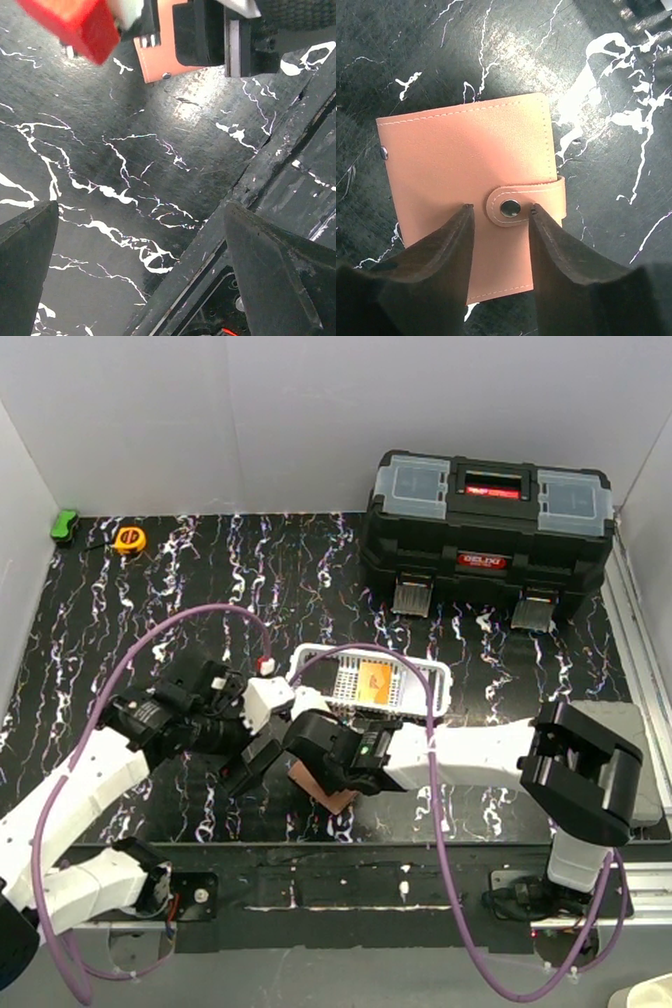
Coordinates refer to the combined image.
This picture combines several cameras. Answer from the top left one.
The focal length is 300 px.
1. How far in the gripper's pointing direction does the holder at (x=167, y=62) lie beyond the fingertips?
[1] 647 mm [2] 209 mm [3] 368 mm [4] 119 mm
4
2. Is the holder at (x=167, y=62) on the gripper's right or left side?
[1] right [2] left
1
